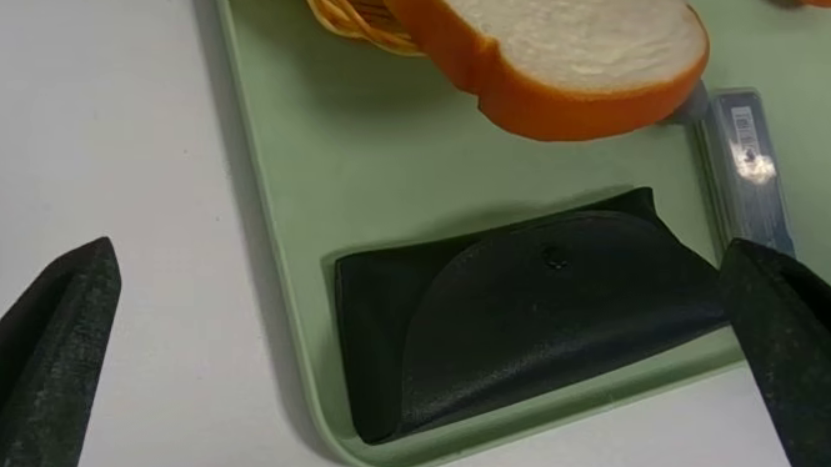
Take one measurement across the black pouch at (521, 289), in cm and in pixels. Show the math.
Actual size ≈ 6.5 cm
Opposite edges: (507, 226), (545, 391)
Size in the image = sqrt((545 - 507)^2 + (391 - 226)^2) = 169 px
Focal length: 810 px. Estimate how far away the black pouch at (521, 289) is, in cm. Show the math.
Depth = focal length * actual size / size in the image = 810 * 6.5 / 169 = 31.2 cm
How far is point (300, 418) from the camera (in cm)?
30.9
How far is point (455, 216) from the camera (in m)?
0.34
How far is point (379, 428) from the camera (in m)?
0.29
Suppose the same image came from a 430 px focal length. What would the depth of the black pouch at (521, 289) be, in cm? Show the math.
Depth = focal length * actual size / size in the image = 430 * 6.5 / 169 = 16.5 cm
